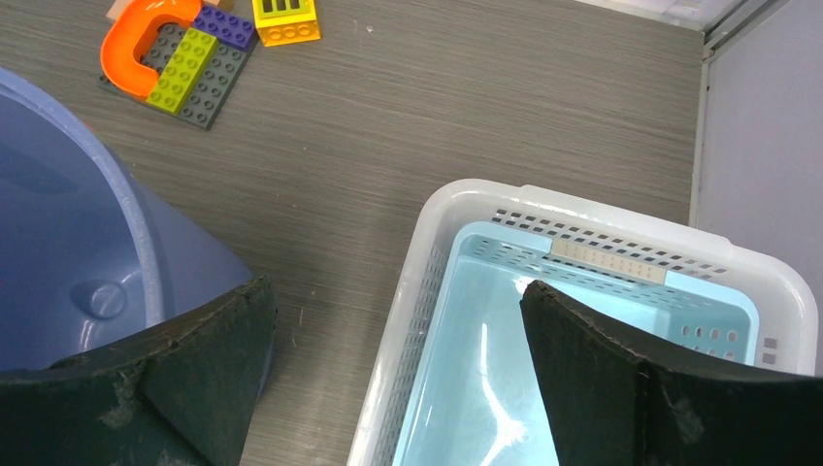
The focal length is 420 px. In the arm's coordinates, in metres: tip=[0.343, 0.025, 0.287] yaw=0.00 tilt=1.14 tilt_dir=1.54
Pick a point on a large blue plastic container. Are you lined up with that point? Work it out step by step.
Large blue plastic container: at (113, 264)
Where the gripper would land if lowered straight down: (388, 317)
Error right in the picture ≈ -0.260 m
Error up in the picture ≈ 0.060 m
Picture right, in the arm's axes = (cos(yaw), sin(yaw)) = (cos(0.00), sin(0.00)) = (1.000, 0.000)
Picture up, in the arm's axes = (-sin(yaw), cos(yaw)) = (0.000, 1.000)
Move = error right × picture right + error up × picture up = -0.260 × (1.000, 0.000) + 0.060 × (0.000, 1.000) = (-0.260, 0.060) m
New position = tip + move = (0.343, 0.025) + (-0.260, 0.060) = (0.083, 0.085) m
Length of the move = √((-0.260)² + 0.060²) = 0.267 m
Lined up (within 0.02 m)? 0.267 ≥ 0.02, so no
